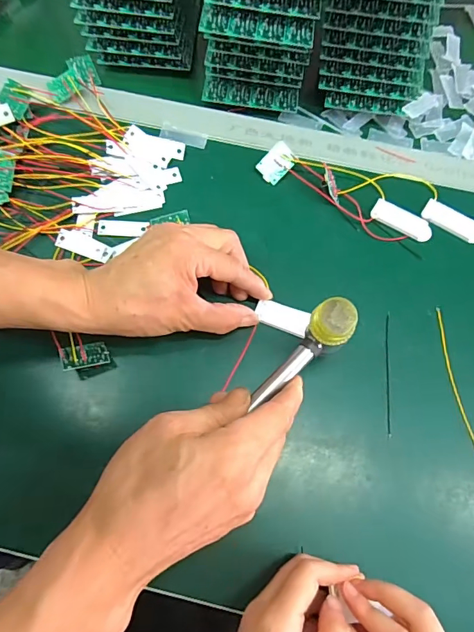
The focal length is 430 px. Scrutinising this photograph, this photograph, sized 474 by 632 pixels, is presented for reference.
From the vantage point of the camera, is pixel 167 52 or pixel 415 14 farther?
pixel 167 52

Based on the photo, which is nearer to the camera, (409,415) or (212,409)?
(212,409)

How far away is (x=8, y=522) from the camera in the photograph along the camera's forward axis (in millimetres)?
325

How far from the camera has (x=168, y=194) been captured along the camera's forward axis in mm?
420

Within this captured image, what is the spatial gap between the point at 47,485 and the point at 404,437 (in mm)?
292

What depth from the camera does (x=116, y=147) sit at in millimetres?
417

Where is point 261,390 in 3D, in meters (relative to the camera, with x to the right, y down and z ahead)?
(0.017, 0.052, 0.302)

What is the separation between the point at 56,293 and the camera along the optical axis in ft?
1.000

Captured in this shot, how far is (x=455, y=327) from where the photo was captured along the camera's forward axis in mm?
373

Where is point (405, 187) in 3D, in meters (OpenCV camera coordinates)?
(0.165, -0.125, 0.422)

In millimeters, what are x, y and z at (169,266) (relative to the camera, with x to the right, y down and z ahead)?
(-48, -36, 309)

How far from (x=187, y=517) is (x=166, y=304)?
5.93 inches

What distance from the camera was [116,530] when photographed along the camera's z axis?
21.7 cm

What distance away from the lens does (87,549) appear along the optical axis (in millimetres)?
212

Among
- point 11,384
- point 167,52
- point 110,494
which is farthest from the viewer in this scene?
point 167,52

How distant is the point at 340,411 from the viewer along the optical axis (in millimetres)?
355

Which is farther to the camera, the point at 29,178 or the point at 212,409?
the point at 29,178

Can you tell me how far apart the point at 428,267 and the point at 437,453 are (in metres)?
0.165

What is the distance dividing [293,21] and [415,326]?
29.8cm

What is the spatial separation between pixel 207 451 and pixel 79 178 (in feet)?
1.008

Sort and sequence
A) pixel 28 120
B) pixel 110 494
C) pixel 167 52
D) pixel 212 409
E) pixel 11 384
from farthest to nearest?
pixel 167 52, pixel 28 120, pixel 11 384, pixel 212 409, pixel 110 494

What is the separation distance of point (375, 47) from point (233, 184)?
19.2cm

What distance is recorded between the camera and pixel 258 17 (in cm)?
39.5
